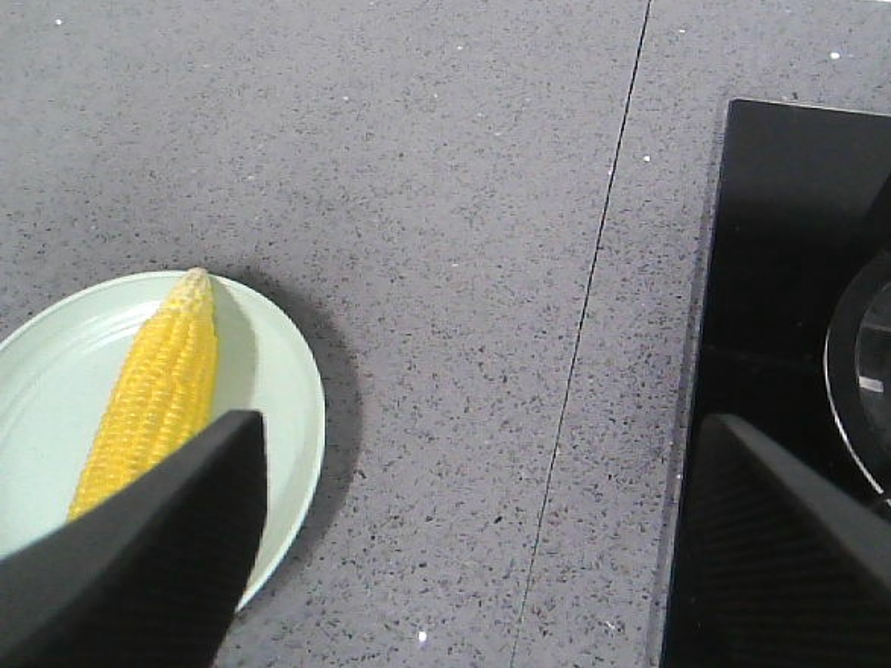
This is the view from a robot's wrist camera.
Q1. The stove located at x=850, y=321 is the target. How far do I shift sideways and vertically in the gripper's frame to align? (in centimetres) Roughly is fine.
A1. Right by 18 centimetres / down by 8 centimetres

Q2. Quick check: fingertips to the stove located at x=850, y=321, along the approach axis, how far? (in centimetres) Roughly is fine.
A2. 24 centimetres

